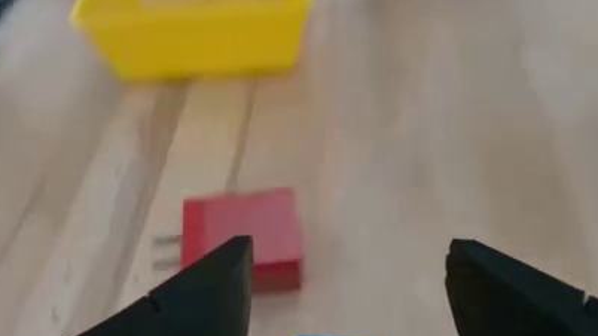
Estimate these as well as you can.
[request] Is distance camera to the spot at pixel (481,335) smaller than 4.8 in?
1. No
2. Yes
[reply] 2
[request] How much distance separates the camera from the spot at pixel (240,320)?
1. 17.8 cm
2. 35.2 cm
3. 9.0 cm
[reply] 3
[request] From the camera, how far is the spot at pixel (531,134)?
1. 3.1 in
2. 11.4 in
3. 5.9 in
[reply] 2
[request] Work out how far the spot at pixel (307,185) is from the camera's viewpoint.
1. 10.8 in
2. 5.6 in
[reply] 1
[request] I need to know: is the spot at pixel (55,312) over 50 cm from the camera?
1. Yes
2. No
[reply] 2
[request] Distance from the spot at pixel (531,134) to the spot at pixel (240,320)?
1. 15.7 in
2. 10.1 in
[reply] 2
